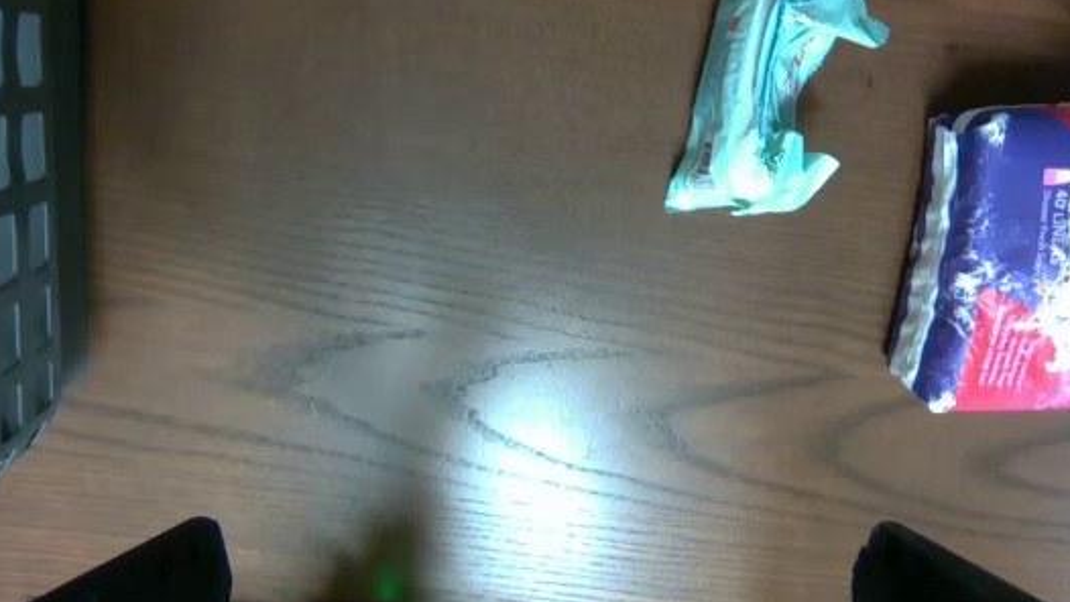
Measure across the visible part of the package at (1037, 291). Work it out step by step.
Real span: about 13.4 cm
Endpoints: (1037, 106), (1037, 407)
Span in pixels = 407 - 106 = 301 px
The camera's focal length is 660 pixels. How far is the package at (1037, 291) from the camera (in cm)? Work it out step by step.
Distance = focal length * real span / span in pixels = 660 * 13.4 / 301 = 29.4 cm
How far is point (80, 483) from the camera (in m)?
0.369
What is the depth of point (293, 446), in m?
0.361
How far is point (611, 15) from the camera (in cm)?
29.1
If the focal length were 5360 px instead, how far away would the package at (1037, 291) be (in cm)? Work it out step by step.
Distance = focal length * real span / span in pixels = 5360 * 13.4 / 301 = 238.6 cm
